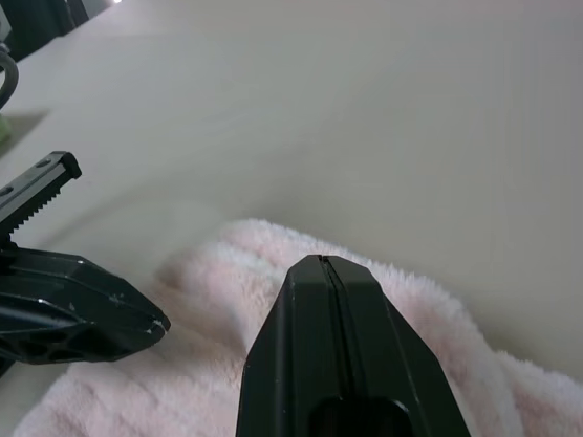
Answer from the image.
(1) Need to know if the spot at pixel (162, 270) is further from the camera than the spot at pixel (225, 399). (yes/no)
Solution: Yes
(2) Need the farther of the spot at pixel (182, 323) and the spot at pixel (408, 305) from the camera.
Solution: spot at pixel (182, 323)
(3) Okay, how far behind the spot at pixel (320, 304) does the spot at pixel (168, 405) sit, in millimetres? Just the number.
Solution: 69
